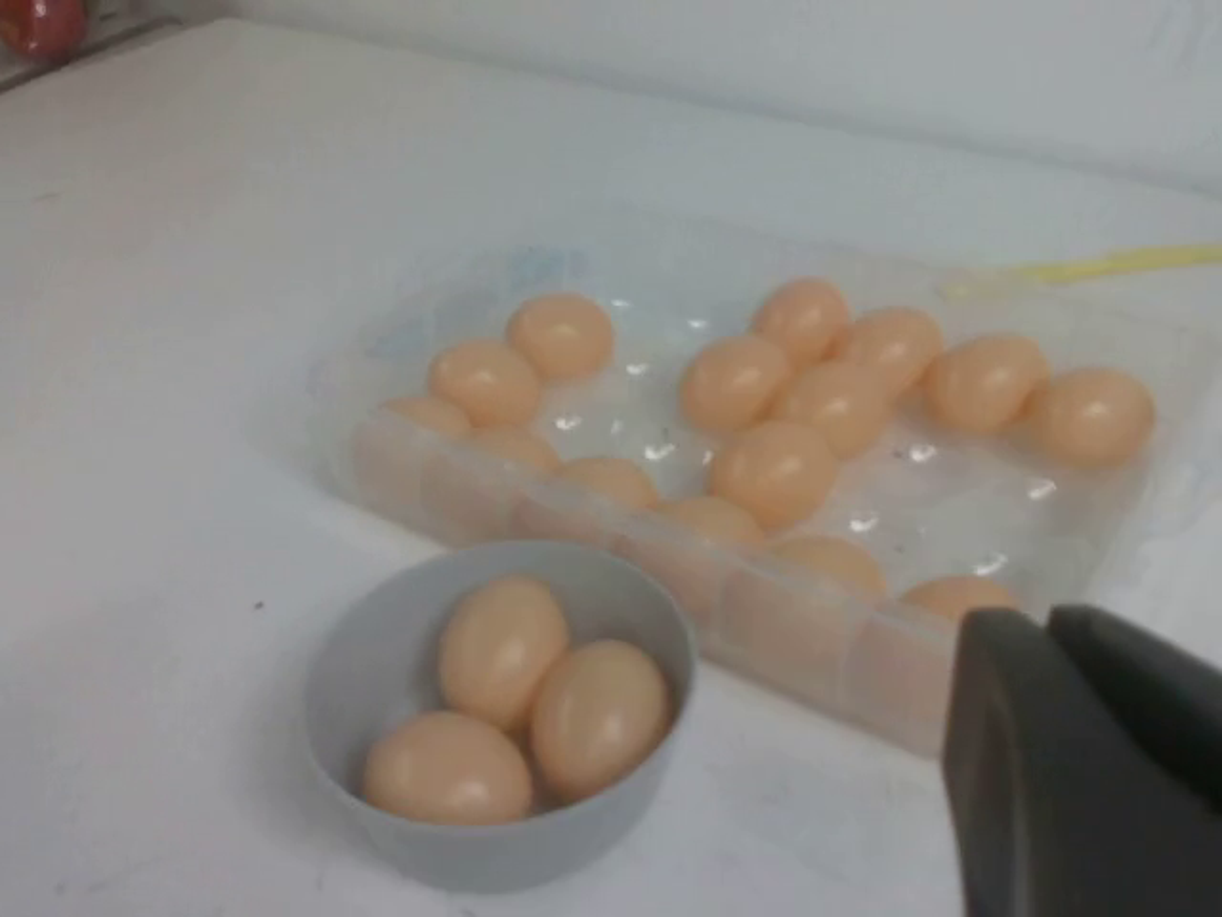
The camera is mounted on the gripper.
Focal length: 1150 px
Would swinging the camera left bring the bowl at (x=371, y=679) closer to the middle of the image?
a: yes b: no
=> a
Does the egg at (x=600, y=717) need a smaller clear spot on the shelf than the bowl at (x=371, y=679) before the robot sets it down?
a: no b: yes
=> b
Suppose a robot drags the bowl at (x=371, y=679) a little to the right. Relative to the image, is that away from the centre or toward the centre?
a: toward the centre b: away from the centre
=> a
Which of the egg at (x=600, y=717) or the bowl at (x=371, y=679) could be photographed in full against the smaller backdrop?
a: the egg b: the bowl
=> a
